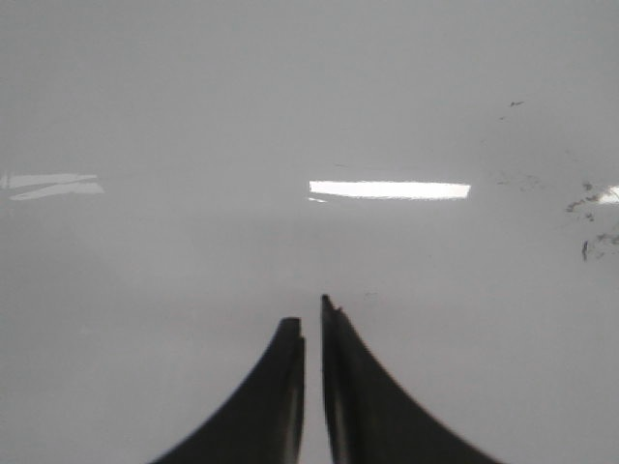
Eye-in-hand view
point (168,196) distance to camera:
38cm
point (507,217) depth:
36cm
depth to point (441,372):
36cm
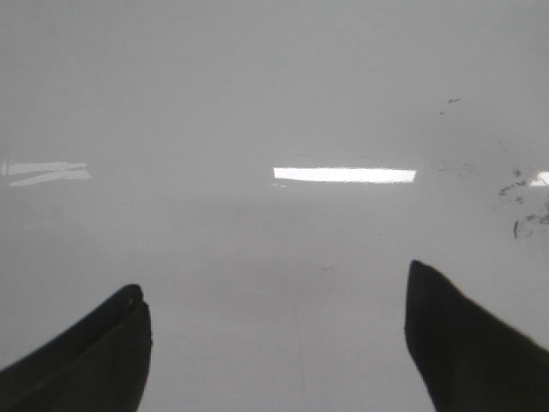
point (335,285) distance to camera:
37cm
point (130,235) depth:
38cm
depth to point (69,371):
7cm
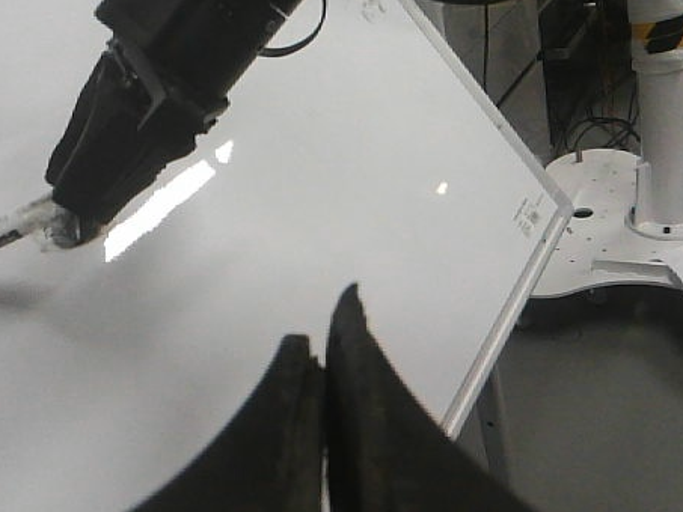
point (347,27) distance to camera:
69cm
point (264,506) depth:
7cm
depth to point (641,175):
161cm
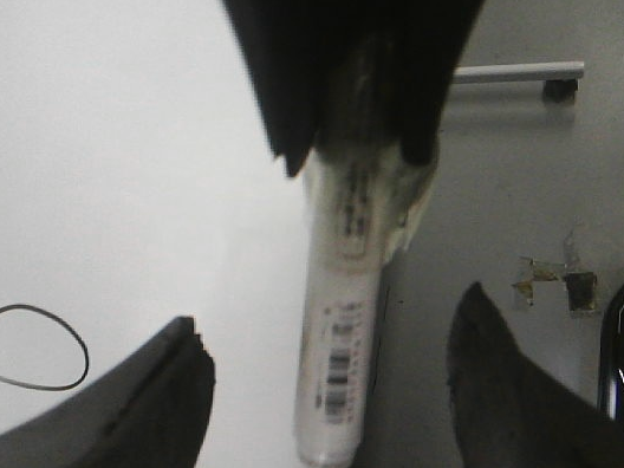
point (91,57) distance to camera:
35cm
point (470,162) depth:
111cm
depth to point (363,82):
9cm
